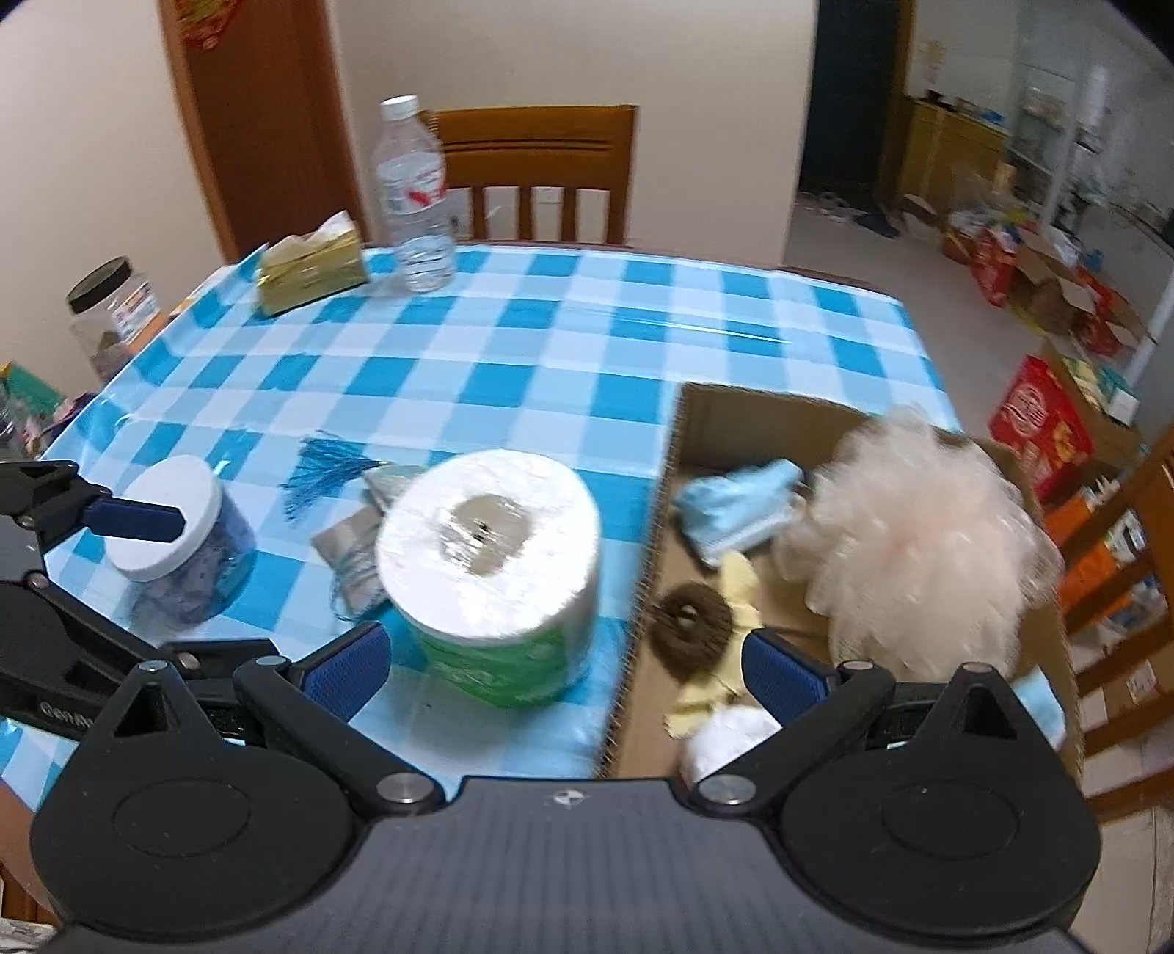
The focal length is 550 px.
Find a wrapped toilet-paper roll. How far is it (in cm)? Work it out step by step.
Pixel: (492, 558)
Edges: (378, 570), (597, 583)
Span in the image = sqrt((597 - 378)^2 + (583 - 570)^2) = 219 px
Actual span ≈ 9.4 cm
Distance from the camera = focal length * actual span / span in the image = 550 * 9.4 / 219 = 23.6 cm
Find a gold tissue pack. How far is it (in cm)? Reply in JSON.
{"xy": [312, 265], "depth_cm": 54.1}
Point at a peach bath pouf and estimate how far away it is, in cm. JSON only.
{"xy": [918, 558], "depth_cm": 21.0}
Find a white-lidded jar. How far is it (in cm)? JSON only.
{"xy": [197, 558], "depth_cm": 28.8}
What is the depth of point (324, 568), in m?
0.343
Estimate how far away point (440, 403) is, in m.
0.442
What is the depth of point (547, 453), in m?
0.402
